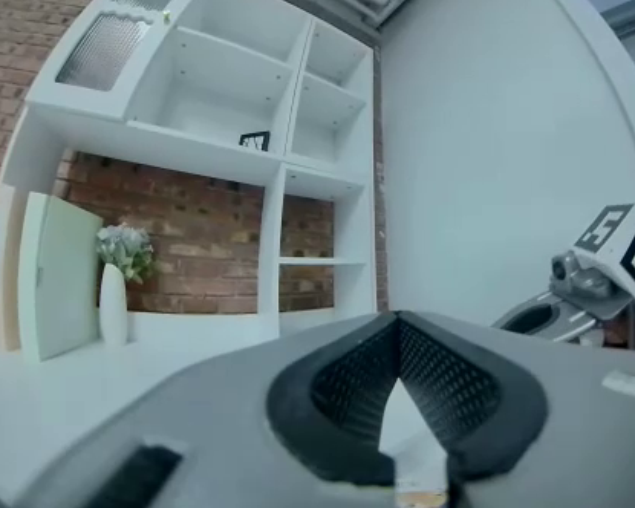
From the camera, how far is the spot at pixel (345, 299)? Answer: Its depth is about 31.7 inches.
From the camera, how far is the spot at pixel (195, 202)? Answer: Its depth is about 30.4 inches.
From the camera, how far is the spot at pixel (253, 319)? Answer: Its depth is about 30.1 inches.
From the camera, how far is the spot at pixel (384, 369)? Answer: Its depth is about 3.9 inches.
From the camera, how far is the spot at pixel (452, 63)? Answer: Its depth is about 26.7 inches.
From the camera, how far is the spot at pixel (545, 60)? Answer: Its depth is about 13.1 inches.
